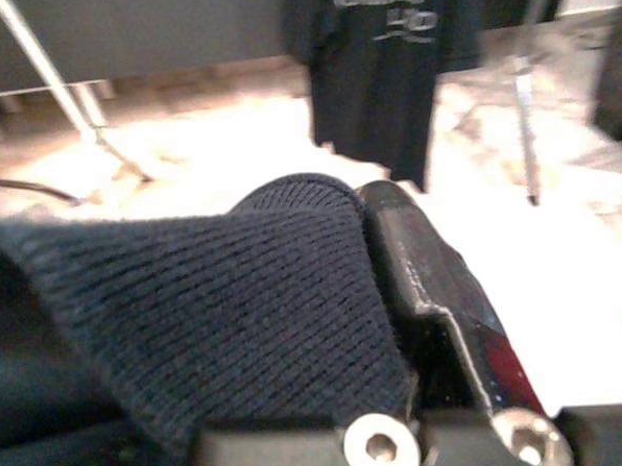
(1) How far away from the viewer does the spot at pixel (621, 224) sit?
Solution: Around 1164 mm.
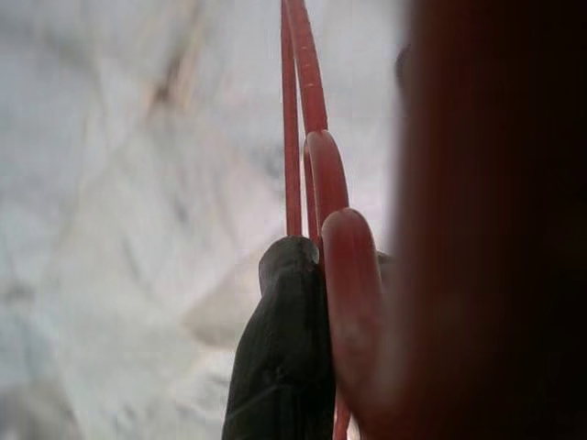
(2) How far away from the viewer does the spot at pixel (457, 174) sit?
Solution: Around 116 mm.
